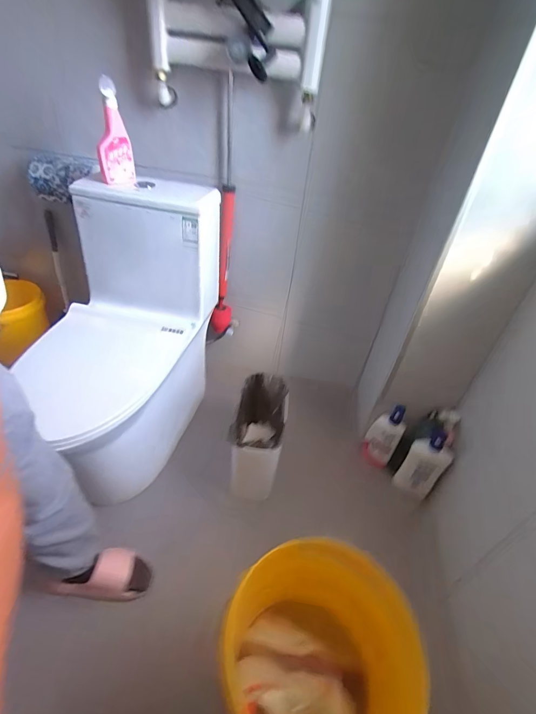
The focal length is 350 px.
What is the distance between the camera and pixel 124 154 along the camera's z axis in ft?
3.19

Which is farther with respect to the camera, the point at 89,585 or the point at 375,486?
the point at 375,486

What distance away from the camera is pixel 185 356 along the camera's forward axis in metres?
1.13

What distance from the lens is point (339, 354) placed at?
139.2 centimetres

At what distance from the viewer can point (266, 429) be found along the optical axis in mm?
1138

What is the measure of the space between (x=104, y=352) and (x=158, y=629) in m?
0.77

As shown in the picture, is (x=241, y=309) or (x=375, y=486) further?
(x=241, y=309)

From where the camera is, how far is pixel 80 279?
1.37 m

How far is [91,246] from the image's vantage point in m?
1.04

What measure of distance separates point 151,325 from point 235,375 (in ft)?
1.76

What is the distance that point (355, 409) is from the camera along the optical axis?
1.38 metres

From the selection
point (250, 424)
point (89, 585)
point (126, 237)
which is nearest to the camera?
point (89, 585)

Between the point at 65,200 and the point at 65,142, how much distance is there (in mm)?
195

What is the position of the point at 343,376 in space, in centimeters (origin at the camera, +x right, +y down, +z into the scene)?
(30.3, 7.9, 140.4)

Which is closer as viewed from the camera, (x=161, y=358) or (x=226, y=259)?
(x=161, y=358)

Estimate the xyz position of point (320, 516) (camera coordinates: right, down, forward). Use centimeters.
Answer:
(17.0, 51.9, 114.7)

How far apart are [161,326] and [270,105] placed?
2.339 ft

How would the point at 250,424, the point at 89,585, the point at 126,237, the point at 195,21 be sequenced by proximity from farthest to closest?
the point at 195,21 > the point at 250,424 > the point at 126,237 > the point at 89,585

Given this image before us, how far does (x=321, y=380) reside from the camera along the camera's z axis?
1440 mm

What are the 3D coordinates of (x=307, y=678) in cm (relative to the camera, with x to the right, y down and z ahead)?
(7.9, 64.0, 70.0)

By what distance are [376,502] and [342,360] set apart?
0.53 m

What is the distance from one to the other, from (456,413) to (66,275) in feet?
4.90

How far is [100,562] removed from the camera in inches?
33.56
